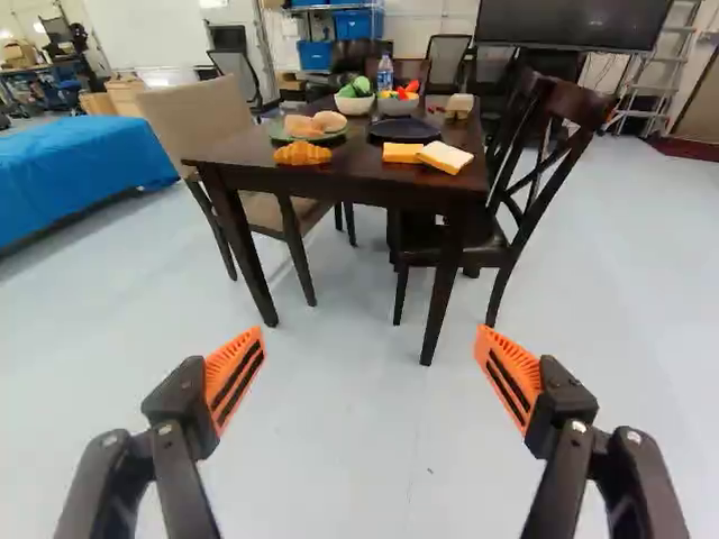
How far is the pale-topped slice at (446, 157) located from the green plate at (276, 131)?

The distance is about 54.4 cm.

What's the range from the camera to the green plate at (276, 131)?

Depth: 83.7 cm.

Tell me the distance from the camera to the bottle at (383, 73).

It's about 109.3 cm away.

